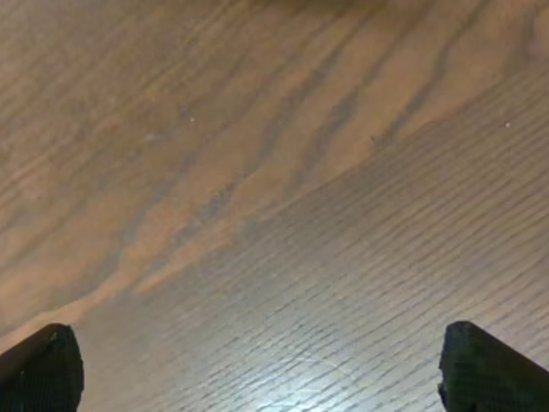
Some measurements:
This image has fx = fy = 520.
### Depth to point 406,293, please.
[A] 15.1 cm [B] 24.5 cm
B

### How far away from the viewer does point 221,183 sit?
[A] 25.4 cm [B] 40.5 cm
A

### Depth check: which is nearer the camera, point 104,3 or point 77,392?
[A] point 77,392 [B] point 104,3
A

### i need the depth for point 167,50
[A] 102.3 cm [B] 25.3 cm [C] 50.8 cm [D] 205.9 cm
B

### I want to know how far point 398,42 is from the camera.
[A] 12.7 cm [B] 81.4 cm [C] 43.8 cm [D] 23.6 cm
D

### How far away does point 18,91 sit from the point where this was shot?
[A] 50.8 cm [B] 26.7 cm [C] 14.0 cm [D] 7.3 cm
B

